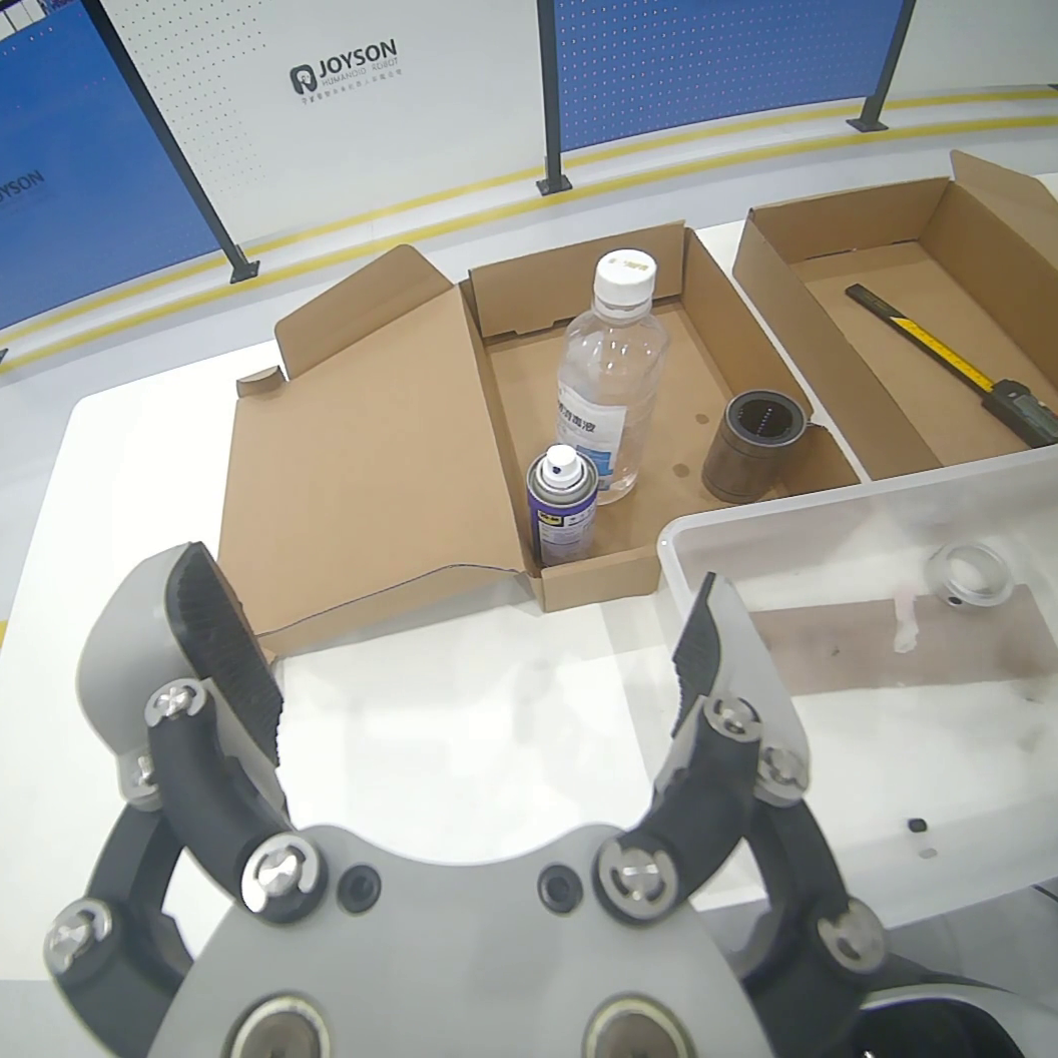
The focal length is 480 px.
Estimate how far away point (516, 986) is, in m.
0.050
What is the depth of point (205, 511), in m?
0.465
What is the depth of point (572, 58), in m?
1.750
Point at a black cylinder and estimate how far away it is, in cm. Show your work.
Location: (754, 443)
Endpoints: (716, 432), (792, 463)
Size in pixels = √((792 − 716)² + (463 − 432)²) = 82 px
Physical size ≈ 5.5 cm
Distance = focal length × physical size / size in pixels = 480 × 5.5 / 82 = 32.2 cm
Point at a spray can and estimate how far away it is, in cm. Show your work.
Location: (562, 501)
Endpoints: (529, 507), (596, 502)
Size in pixels = √((596 − 529)² + (507 − 502)²) = 67 px
Physical size ≈ 4.1 cm
Distance = focal length × physical size / size in pixels = 480 × 4.1 / 67 = 29.4 cm
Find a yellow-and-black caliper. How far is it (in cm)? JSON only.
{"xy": [950, 362], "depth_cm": 37.8}
